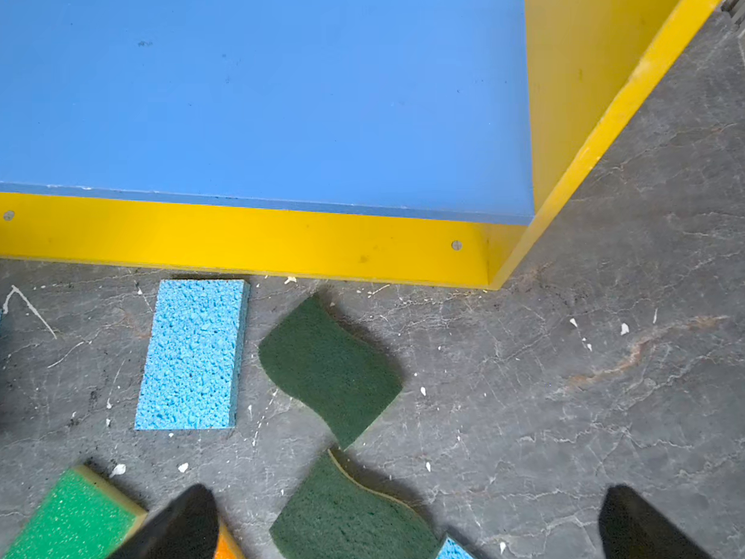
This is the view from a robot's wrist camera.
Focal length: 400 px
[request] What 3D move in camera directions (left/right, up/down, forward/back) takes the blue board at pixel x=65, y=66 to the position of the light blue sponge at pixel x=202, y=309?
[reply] right: 0.051 m, then down: 0.163 m, then forward: 0.083 m
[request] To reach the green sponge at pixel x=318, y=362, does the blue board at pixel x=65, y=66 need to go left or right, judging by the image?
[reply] right
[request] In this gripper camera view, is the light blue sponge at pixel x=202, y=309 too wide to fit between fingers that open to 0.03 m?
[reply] yes
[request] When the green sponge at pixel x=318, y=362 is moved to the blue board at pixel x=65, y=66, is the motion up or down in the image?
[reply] up
